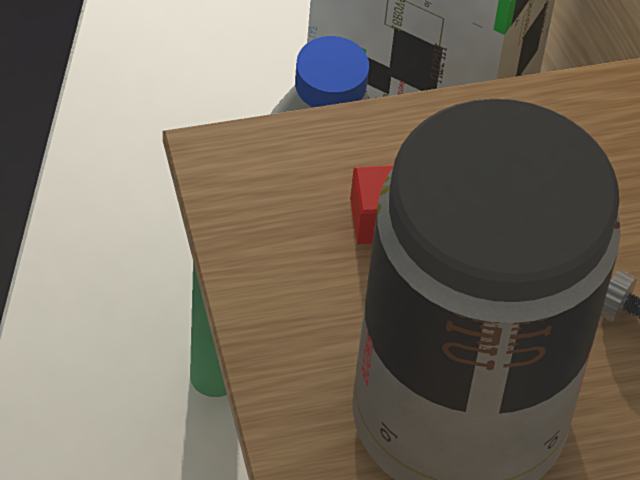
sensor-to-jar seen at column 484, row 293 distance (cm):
76.3
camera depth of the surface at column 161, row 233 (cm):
112.8
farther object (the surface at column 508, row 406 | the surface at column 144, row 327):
surface at column 144, row 327
